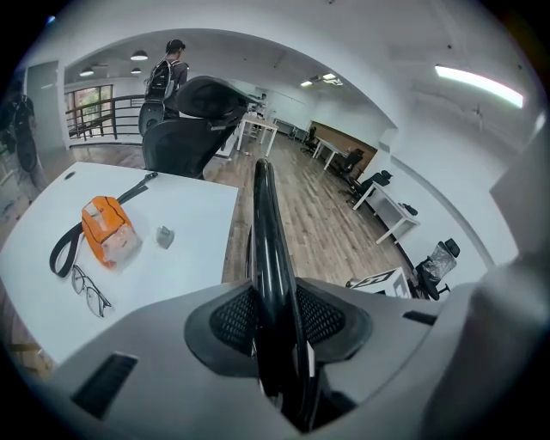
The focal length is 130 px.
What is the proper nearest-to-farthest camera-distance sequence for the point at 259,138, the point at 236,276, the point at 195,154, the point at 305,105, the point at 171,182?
1. the point at 171,182
2. the point at 195,154
3. the point at 236,276
4. the point at 259,138
5. the point at 305,105

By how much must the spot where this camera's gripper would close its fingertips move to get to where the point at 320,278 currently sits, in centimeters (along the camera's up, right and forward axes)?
(-57.6, 45.1, 106.3)

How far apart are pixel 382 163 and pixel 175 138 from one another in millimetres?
4101

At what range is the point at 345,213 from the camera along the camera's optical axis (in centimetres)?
234.3

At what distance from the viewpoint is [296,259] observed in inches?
49.60

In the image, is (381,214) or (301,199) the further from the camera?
(381,214)

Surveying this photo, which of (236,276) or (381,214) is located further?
(381,214)

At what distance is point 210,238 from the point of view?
0.279 m

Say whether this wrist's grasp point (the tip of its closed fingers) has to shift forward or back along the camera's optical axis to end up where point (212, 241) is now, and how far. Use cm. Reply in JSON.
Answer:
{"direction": "forward", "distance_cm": 16.5}

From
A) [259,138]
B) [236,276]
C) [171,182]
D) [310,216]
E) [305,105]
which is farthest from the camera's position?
[305,105]

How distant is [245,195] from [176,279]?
5.095ft

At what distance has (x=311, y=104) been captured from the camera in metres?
4.829

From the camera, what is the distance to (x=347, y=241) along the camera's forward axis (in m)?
1.738

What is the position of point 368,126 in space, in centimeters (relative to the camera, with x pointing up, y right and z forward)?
(275.4, 288.3, 300.5)

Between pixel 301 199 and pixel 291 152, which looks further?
pixel 291 152

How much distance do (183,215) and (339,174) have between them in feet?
15.556

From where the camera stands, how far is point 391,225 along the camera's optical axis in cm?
246.1

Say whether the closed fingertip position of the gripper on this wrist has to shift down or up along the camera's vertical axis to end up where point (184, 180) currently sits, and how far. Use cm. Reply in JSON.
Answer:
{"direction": "up", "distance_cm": 17.2}

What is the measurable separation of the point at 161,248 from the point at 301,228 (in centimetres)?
151.7

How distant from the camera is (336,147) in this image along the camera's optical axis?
170.26 inches

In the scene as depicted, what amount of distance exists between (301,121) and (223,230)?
23.286 ft

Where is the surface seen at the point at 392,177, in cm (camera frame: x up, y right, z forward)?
(93.3, 285.6, 243.8)

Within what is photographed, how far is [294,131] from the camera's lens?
18.717 ft

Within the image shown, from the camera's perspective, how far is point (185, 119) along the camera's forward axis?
0.296m

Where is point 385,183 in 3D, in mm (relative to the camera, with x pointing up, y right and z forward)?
(749, 2560, 2415)

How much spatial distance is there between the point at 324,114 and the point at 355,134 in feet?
7.692

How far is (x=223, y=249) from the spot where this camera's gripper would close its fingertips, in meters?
0.204
